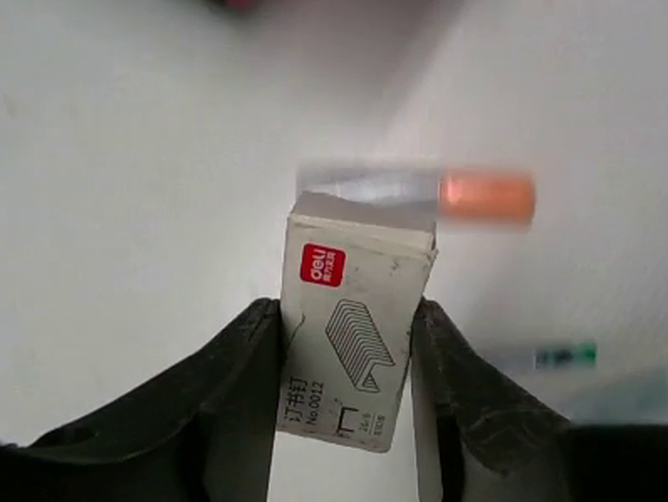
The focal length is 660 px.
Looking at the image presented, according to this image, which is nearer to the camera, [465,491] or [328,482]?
[465,491]

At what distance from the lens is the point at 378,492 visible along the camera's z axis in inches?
12.94

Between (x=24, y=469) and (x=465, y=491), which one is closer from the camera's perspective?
(x=24, y=469)

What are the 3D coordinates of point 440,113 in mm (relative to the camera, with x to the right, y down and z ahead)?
(56, -72, 341)

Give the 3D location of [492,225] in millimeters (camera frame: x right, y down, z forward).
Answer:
(81, -13, 331)

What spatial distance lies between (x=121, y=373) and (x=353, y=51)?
212 millimetres

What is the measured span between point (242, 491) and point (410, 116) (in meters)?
0.264

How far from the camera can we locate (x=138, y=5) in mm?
375

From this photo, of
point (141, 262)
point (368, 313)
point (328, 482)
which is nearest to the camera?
point (368, 313)

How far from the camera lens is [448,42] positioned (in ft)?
1.128

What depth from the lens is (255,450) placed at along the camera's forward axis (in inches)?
4.76

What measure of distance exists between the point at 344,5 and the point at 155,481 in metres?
0.327

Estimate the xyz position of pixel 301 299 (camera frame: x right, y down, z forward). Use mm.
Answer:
(-6, 10, 132)

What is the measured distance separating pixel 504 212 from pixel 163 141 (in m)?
0.187

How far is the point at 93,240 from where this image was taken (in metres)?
0.367

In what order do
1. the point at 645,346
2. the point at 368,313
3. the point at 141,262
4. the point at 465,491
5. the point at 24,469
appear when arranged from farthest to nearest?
the point at 141,262
the point at 645,346
the point at 368,313
the point at 465,491
the point at 24,469

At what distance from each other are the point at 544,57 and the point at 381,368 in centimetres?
25.6

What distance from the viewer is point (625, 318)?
31.6cm

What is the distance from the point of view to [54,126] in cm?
37.7

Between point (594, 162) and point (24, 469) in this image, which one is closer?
point (24, 469)

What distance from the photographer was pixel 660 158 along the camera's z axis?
0.320 metres

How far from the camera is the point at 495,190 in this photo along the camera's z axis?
32.1 cm

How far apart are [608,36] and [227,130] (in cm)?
20.6
